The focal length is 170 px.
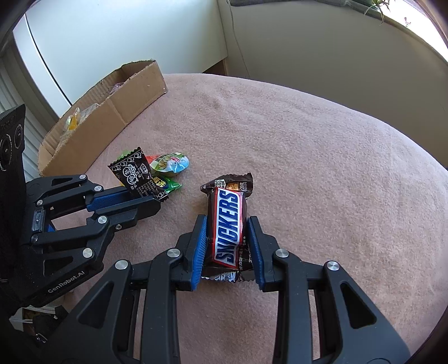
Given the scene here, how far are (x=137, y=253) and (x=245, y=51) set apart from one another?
27.89 inches

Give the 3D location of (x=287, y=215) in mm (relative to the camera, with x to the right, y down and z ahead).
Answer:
(48, 29, 126)

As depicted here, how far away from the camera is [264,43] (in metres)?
0.472

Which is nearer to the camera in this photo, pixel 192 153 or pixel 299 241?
pixel 299 241

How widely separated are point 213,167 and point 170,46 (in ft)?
1.571

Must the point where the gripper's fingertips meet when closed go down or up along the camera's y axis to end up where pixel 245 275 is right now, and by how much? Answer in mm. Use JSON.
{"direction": "down", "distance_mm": 25}

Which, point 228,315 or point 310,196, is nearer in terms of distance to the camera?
point 228,315

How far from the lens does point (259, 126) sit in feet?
0.587

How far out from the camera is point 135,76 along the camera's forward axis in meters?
0.197

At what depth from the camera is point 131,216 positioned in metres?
0.108

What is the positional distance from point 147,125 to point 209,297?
0.220 meters

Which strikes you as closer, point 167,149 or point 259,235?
point 259,235

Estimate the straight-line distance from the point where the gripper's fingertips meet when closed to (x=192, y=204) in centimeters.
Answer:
3.6

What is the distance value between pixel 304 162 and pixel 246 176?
5.8 cm

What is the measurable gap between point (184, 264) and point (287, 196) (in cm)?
9.6

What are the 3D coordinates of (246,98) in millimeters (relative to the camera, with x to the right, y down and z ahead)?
(28, -103, 210)

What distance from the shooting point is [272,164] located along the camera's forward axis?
15.2 centimetres

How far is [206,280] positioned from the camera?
109mm

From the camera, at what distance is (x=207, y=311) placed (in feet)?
0.313

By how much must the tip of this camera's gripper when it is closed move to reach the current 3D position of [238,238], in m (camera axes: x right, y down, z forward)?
(0.007, 0.001, -0.025)

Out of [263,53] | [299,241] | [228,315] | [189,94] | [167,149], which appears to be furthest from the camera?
[263,53]

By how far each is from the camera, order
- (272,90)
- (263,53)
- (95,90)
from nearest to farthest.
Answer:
(272,90) → (95,90) → (263,53)

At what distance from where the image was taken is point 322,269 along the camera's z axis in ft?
0.213

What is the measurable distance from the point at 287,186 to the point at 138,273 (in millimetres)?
124

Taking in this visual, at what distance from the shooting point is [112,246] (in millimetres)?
130

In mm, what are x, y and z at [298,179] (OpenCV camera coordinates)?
(63, 2, 140)

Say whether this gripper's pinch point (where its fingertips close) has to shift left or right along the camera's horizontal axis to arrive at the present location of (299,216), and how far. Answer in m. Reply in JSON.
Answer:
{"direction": "right", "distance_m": 0.057}
